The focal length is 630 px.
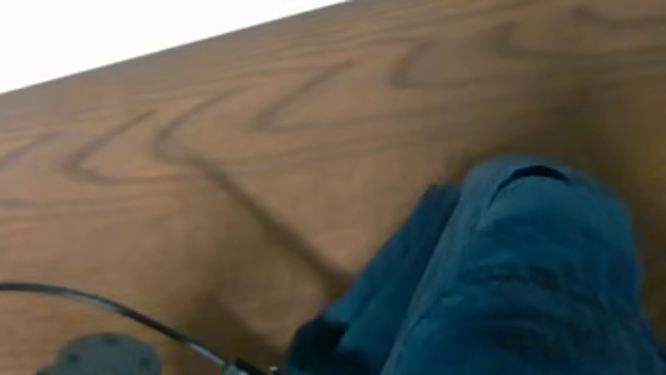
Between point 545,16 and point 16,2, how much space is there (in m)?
0.462

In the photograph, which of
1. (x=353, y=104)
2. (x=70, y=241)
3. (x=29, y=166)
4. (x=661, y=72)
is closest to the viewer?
(x=661, y=72)

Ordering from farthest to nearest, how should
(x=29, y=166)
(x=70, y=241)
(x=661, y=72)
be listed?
(x=29, y=166), (x=70, y=241), (x=661, y=72)

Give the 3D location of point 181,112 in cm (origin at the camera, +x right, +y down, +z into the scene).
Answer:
(-14.4, -7.3, 62.9)

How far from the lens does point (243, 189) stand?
1.913ft

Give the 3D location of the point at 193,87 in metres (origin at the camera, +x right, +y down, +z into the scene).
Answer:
(-0.134, -0.098, 0.633)

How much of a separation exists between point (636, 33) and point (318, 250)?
0.329 meters

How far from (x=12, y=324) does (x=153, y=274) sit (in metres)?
0.150

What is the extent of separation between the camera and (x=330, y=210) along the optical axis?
0.550 metres

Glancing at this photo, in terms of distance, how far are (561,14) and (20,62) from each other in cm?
52.7

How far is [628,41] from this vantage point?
1.669 ft

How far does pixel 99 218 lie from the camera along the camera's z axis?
623 millimetres

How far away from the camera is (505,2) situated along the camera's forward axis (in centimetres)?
55.5

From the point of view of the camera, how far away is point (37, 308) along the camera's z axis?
614mm

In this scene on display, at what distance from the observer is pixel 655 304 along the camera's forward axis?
0.444 metres

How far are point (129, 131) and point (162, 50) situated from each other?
9.0 cm

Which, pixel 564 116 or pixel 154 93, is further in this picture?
pixel 154 93

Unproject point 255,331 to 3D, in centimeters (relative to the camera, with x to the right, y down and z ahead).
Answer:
(-6.4, 12.3, 53.9)

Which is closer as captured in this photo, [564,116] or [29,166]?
[564,116]

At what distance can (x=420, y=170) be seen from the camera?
0.534m

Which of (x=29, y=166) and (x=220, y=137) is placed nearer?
(x=220, y=137)

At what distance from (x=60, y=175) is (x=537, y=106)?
466 mm

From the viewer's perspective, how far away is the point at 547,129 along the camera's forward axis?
51.0 centimetres
